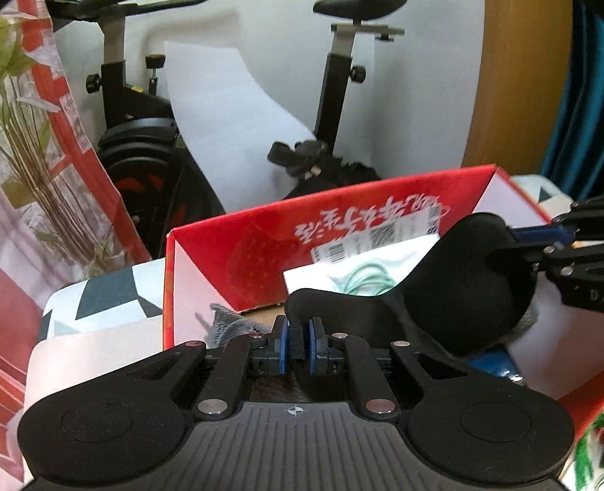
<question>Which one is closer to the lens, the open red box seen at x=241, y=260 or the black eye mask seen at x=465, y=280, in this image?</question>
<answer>the black eye mask</answer>
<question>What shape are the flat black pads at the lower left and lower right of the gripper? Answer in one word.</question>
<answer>Round</answer>
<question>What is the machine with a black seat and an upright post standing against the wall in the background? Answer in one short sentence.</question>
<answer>It is an exercise bike.</answer>
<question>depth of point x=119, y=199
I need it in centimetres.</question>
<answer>61.0 cm</answer>
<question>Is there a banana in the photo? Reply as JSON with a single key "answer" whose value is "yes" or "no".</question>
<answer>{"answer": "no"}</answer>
